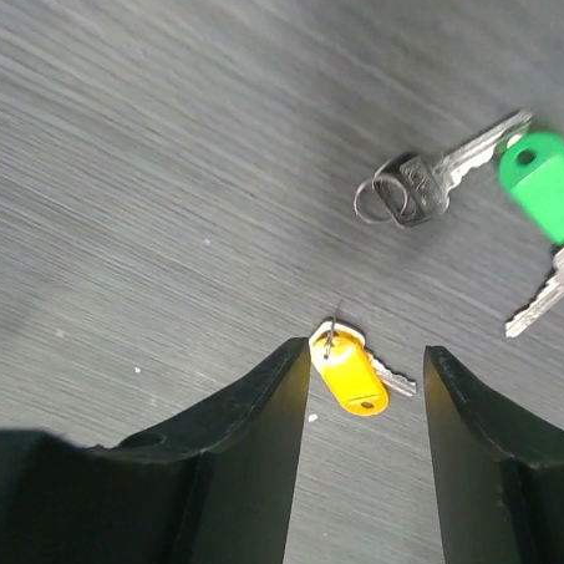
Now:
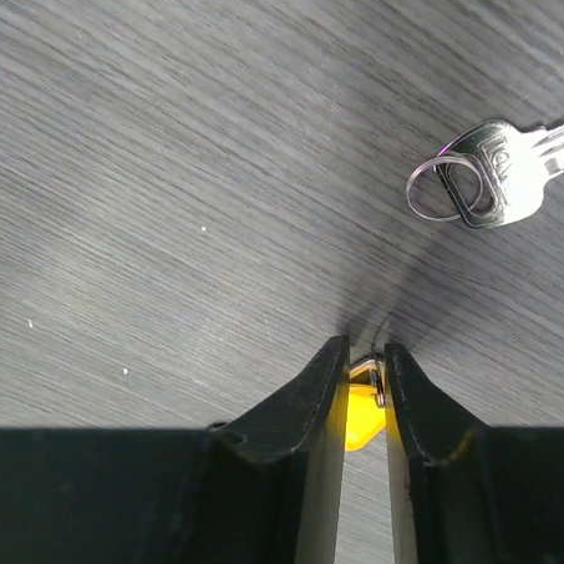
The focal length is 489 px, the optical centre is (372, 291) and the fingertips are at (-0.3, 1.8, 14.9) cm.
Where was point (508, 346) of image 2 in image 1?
[442, 320]
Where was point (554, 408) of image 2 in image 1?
[484, 371]
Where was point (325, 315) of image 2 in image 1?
[301, 305]
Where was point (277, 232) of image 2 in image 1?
[263, 240]
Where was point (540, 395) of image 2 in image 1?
[472, 360]
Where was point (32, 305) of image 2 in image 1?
[63, 316]
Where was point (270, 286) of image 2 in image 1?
[258, 284]
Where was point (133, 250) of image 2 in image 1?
[151, 262]
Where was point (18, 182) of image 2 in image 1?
[65, 214]
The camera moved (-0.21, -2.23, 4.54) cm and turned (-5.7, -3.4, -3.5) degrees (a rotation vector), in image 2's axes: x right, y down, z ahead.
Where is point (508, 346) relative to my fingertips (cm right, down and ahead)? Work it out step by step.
Match in image 1: (442, 320)
Lens distortion: small
Corrected for the turn = (442, 320) rotated by (5.7, 3.4, 3.5) degrees = (471, 277)
Parallax in y = 277 - 346 = -69 px
Pixels from centre = 277 - 291 = -14 px
Depth = (focal length × move down - pixels from centre × move ahead) / parallax = (489 × (-2.23) - (-14) × 4.54) / (-69) = (-1090.47 - (-63.56)) / (-69) = -1026.91 / (-69) = 14.9 cm
Right of the camera = (x - centre x) × depth / focal length = (508 - 372) × 14.9 / 489 = 4.1 cm
Down from the camera = (y - centre y) × depth / focal length = (346 - 291) × 14.9 / 489 = 1.7 cm
Offset = (right, down, depth) - fingertips = (4.1, 1.7, 14.9) - (-0.3, 1.8, 14.9) = (4.4, -0.1, 0.0) cm
If I closed now, would that point be between the fingertips? maybe
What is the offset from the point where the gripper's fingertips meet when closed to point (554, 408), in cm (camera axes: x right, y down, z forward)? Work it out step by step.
Match in image 1: (484, 371)
Lens distortion: small
Corrected for the turn = (484, 371) rotated by (5.7, 3.4, 3.5) degrees = (510, 330)
Parallax in y = 330 - 408 = -78 px
Pixels from centre = 330 - 291 = 39 px
Depth = (focal length × move down - pixels from centre × move ahead) / parallax = (489 × (-2.23) - 39 × 4.54) / (-78) = (-1090.47 - 177.06) / (-78) = -1267.53 / (-78) = 16.3 cm
Right of the camera = (x - centre x) × depth / focal length = (554 - 372) × 16.3 / 489 = 6.1 cm
Down from the camera = (y - centre y) × depth / focal length = (408 - 291) × 16.3 / 489 = 3.9 cm
Offset = (right, down, depth) - fingertips = (6.1, 3.9, 16.3) - (-0.3, 1.8, 14.9) = (6.4, 2.1, 1.4) cm
If I closed now, would that point be between the fingertips? no
